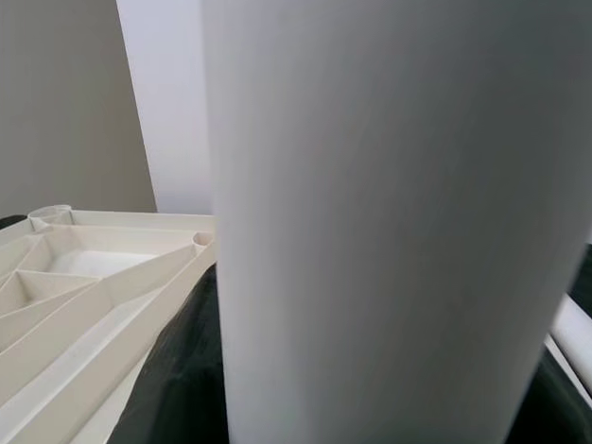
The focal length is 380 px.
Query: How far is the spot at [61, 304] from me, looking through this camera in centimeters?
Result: Approximately 33.9 centimeters
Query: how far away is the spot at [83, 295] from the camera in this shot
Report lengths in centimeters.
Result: Approximately 33.9 centimeters
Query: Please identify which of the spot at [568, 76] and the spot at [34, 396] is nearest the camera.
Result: The spot at [568, 76]
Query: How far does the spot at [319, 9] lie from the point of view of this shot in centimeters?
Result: Approximately 4.2 centimeters
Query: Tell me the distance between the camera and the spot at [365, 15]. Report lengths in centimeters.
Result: Approximately 4.1 centimeters
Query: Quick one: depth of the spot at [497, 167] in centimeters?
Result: Approximately 4.5 centimeters
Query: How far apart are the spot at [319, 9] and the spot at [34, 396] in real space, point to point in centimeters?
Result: Approximately 28.5 centimeters
